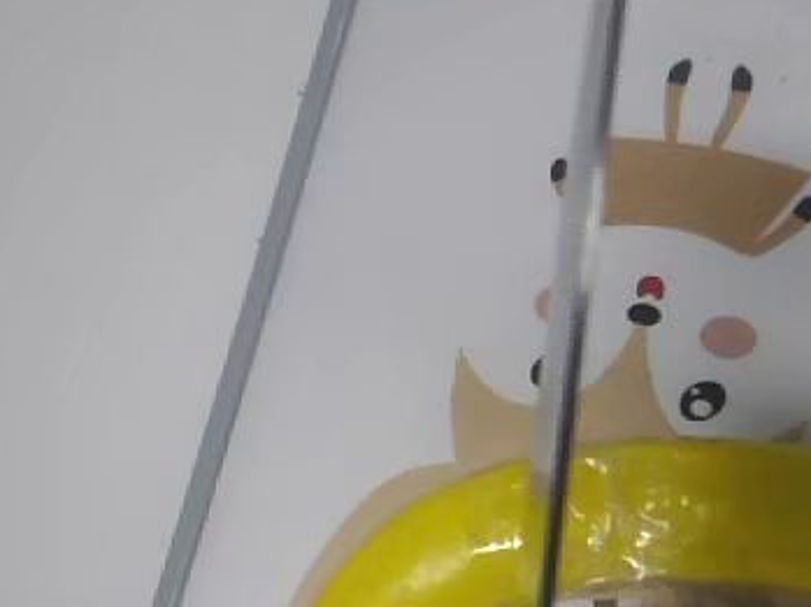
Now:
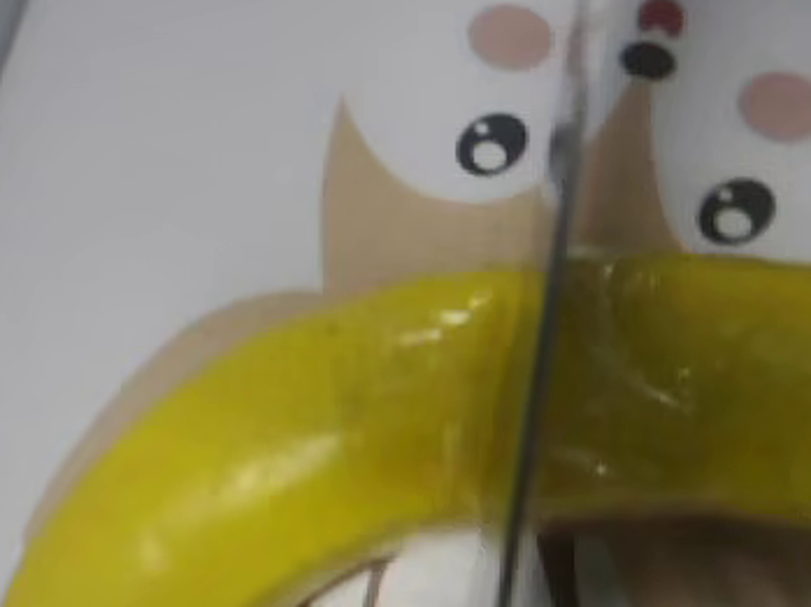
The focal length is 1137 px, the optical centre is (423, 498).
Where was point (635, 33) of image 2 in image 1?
[635, 298]
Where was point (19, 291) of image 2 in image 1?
[277, 472]
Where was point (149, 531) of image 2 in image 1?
out of view
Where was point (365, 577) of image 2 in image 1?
out of view
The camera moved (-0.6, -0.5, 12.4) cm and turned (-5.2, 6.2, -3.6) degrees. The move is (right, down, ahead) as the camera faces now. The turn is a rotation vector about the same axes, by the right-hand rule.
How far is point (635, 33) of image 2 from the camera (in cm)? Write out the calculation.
Same point in image 1: (635, 298)
Lens distortion: small
Without the rotation = (635, 298) rotated by (5.2, -6.2, 3.6) degrees = (528, 203)
Parallax in y = 203 - 33 = 170 px
Pixels from centre = 203 - 498 = -295 px
Depth = (focal length * move down - pixels from centre * move ahead) / parallax = (1137 * (-0.5) - (-295) * 12.4) / 170 = (-568.5 - (-3658)) / 170 = 3089.5 / 170 = 18.2 cm
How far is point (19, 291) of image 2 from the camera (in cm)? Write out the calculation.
Same point in image 1: (277, 472)
Lens distortion: small
Without the rotation = (277, 472) rotated by (5.2, -6.2, 3.6) degrees = (154, 353)
Parallax in x = 154 - 19 = 135 px
Pixels from centre = 154 - 423 = -269 px
Depth = (focal length * move right - pixels from centre * move ahead) / parallax = (1137 * (-0.6) - (-269) * 12.4) / 135 = (-682.2 - (-3335.6)) / 135 = 2653.4 / 135 = 19.7 cm
